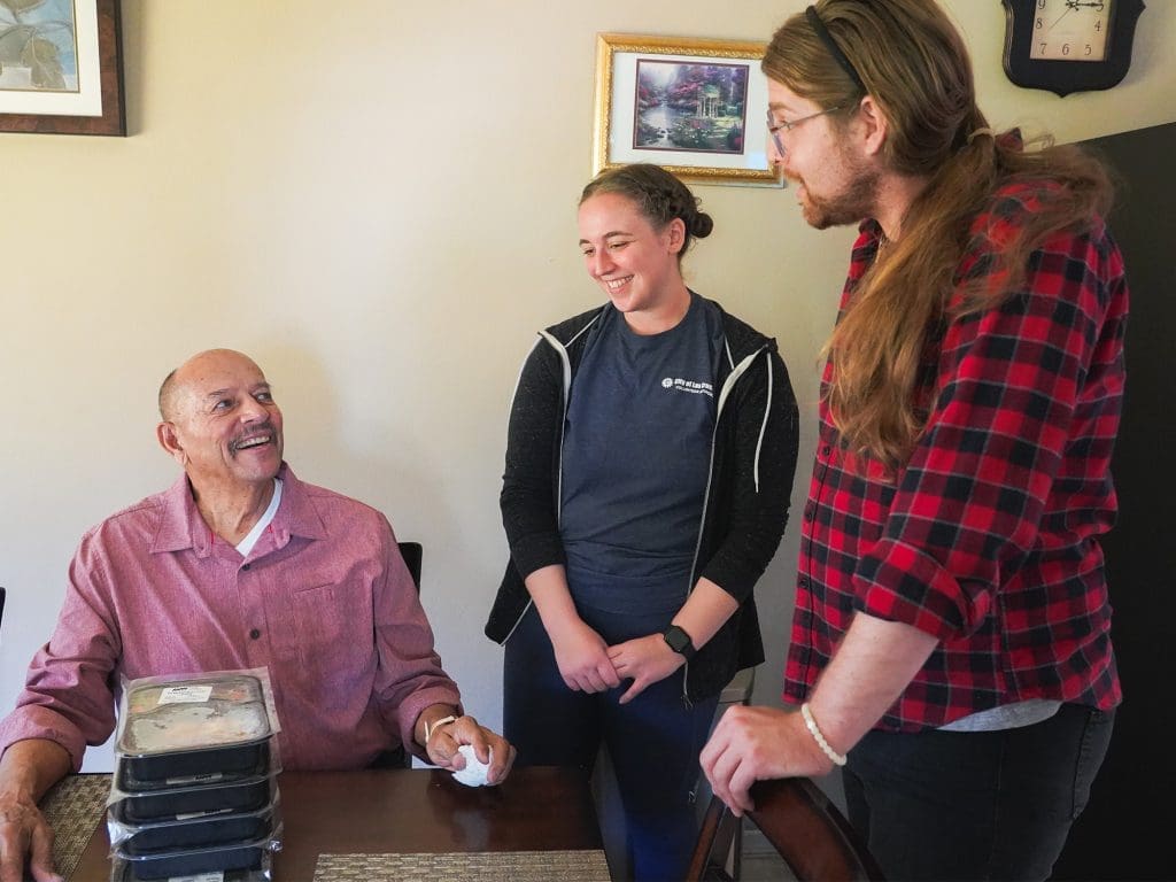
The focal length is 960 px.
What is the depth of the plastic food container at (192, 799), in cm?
96.9
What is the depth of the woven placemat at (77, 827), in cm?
112.4
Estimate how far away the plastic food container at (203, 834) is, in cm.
97.2
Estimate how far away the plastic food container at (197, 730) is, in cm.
99.3
